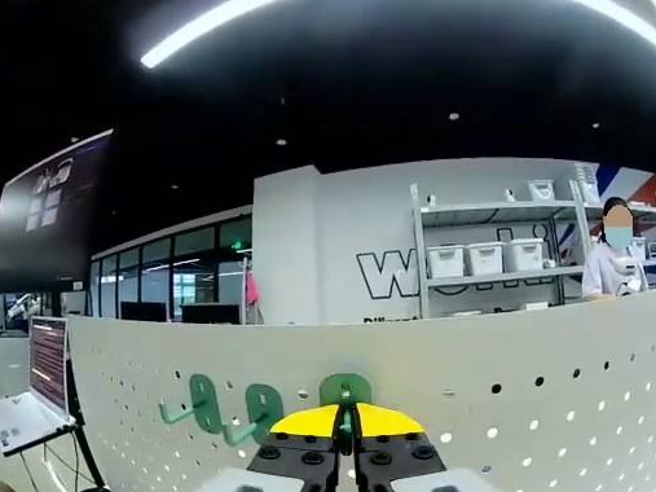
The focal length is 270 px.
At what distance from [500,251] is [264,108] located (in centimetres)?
225.2

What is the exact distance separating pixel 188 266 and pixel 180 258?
217mm

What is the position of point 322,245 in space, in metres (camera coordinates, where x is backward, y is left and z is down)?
(-2.837, 0.053, -0.007)

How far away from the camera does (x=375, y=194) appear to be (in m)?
2.802

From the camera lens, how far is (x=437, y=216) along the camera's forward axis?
2119mm

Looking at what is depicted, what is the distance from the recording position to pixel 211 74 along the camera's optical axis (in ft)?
5.401

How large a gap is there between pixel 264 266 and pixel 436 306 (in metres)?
1.728

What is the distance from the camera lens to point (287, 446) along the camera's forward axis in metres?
0.066

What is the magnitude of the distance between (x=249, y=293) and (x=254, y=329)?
2.603 meters

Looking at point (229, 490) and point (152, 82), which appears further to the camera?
point (152, 82)

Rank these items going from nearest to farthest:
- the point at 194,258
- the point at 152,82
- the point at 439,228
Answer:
the point at 152,82
the point at 439,228
the point at 194,258

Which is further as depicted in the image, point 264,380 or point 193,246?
point 193,246

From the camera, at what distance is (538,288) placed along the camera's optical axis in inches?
81.70

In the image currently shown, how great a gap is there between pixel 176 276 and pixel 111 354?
14.088ft

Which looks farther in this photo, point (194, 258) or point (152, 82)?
point (194, 258)

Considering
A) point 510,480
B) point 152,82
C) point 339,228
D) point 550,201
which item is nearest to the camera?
point 510,480

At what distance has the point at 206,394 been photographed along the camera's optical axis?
0.151m

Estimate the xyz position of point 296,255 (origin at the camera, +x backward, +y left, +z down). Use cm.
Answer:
(-266.6, 30.2, 9.3)

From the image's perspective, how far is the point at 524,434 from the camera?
9.1cm

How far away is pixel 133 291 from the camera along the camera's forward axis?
4.132 metres

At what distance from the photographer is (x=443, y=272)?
1.910 m

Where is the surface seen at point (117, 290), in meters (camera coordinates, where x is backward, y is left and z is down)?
(-4.330, 4.334, 0.753)

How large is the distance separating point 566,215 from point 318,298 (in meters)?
2.635
